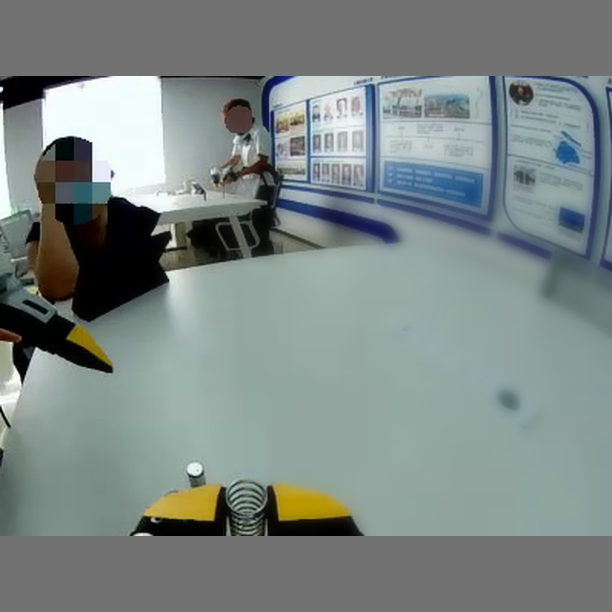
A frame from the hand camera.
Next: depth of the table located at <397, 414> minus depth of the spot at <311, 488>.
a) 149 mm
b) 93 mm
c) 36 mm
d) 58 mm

b) 93 mm

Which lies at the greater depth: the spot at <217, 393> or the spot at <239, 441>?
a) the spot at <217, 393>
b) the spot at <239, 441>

a) the spot at <217, 393>

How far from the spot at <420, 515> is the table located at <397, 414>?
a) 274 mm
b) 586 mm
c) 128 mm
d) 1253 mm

c) 128 mm

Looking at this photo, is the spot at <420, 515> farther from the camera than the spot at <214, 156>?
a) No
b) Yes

a) No

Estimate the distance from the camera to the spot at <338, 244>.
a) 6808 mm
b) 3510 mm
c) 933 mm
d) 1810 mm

b) 3510 mm

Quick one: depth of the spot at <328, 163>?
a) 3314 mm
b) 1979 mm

a) 3314 mm

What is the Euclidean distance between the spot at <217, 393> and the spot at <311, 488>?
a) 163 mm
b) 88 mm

a) 163 mm

